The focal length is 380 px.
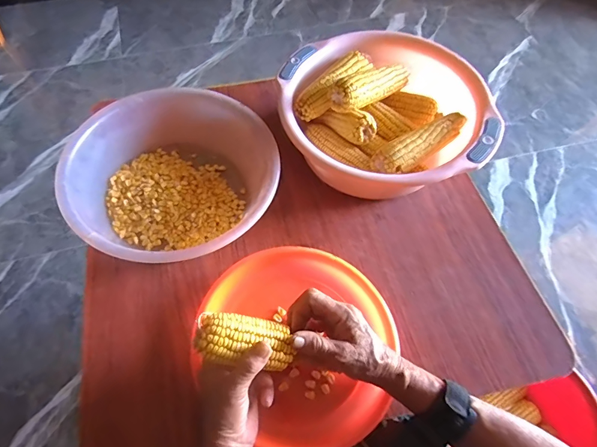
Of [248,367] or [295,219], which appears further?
[295,219]

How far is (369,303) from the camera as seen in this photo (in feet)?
1.612

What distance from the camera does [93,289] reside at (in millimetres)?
481

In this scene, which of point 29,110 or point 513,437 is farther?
point 29,110

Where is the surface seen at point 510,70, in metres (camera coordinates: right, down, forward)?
(0.982, -0.717, 1.880)

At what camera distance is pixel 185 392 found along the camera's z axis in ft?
1.387

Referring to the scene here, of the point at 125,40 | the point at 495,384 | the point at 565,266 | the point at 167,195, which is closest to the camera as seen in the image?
the point at 495,384

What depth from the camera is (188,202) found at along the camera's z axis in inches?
21.20

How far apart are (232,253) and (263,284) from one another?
2.93 inches

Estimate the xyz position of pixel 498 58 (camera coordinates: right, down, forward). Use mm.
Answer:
(909, -759, 1840)

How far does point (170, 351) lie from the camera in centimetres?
44.8

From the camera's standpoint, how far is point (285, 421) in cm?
41.7

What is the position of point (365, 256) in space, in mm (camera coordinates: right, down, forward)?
(92, 47, 538)

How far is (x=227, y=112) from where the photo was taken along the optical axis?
560 mm

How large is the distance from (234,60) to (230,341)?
1.377m

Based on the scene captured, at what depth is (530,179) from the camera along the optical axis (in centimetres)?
142.8

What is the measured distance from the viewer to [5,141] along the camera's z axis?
1.126m

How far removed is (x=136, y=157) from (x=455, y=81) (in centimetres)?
51.6

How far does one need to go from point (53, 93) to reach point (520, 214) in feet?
5.467

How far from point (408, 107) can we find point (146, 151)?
426mm

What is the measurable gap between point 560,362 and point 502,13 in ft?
7.937

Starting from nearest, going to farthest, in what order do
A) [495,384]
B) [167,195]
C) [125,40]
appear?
1. [495,384]
2. [167,195]
3. [125,40]

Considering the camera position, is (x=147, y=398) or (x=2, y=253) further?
(x=2, y=253)
